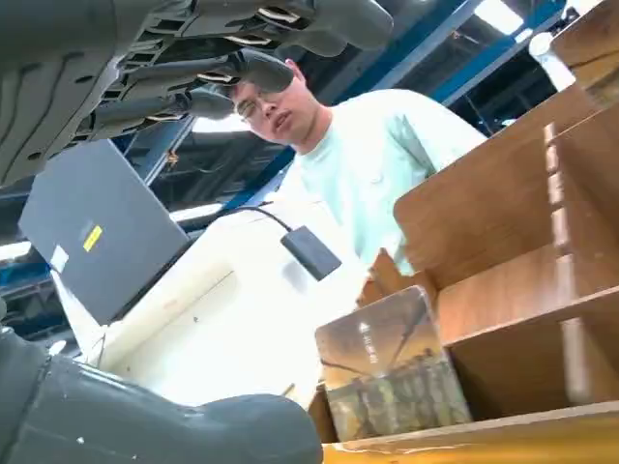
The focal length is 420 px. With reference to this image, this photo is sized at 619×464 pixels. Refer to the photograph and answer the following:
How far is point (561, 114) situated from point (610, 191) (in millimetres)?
44

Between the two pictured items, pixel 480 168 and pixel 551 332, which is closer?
pixel 551 332

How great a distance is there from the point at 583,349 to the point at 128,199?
54.8 cm

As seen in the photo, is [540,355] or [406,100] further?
[406,100]

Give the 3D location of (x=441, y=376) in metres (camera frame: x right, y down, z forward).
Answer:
(0.038, 0.042, 0.123)

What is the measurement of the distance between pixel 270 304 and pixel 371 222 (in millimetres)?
422

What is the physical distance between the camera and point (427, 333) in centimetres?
12.9

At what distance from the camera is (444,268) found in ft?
0.795

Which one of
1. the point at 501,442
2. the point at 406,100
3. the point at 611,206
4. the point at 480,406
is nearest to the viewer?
the point at 501,442

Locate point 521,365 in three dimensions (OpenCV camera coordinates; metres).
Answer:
(0.058, 0.037, 0.117)

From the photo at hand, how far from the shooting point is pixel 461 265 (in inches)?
9.32

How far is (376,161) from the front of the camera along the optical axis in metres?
0.837

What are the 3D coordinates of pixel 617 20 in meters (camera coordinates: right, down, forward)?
(0.105, -0.072, 0.148)

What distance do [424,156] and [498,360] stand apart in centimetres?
71.9

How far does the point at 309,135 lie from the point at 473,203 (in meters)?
0.710

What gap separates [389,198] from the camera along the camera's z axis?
0.832m

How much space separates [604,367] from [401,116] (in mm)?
758

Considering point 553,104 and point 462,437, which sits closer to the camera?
point 462,437

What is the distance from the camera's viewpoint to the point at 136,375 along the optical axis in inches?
43.26

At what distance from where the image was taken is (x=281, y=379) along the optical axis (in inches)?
27.19

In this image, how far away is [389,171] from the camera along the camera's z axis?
2.722 feet

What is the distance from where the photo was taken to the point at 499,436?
3.56 inches

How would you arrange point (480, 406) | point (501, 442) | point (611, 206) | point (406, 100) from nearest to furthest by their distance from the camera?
point (501, 442) → point (480, 406) → point (611, 206) → point (406, 100)
